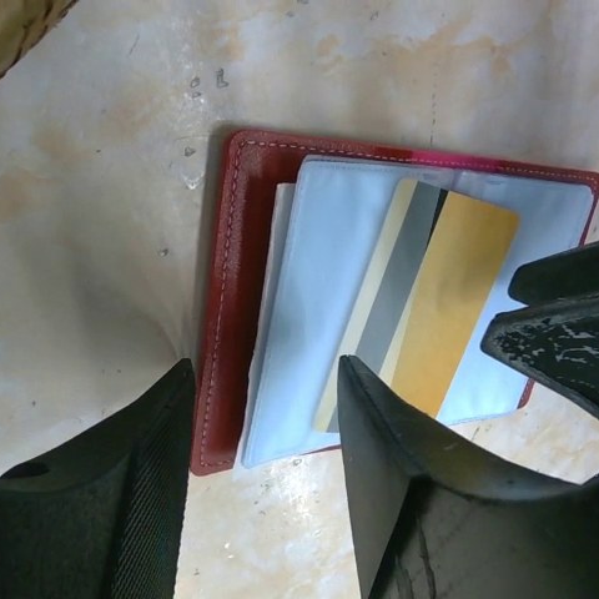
Query: Should a planner that only sees the left half of the picture be able to grasp the tan-yellow credit card @ (x=461, y=293)?
Result: no
Query: Sliding the tan-yellow credit card @ (x=461, y=293) straight sideways out of the frame, which way is the longer trip, right or left?
Result: left
